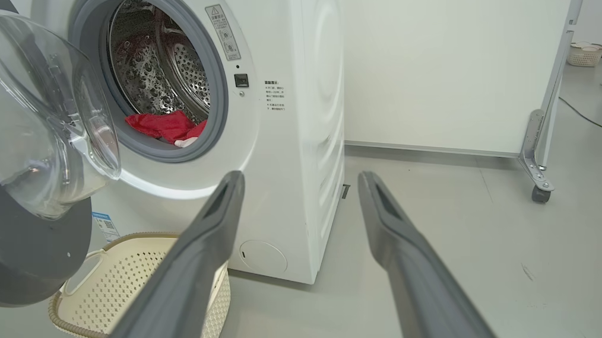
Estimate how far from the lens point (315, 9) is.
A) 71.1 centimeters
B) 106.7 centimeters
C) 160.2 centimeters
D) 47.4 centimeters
D) 47.4 centimeters
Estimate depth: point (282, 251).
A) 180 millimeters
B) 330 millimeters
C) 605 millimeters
C) 605 millimeters
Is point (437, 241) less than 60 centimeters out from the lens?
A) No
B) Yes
A) No
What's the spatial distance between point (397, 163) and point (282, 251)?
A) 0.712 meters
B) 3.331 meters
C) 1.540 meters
A) 0.712 meters
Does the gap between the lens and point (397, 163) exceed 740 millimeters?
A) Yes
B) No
A) Yes
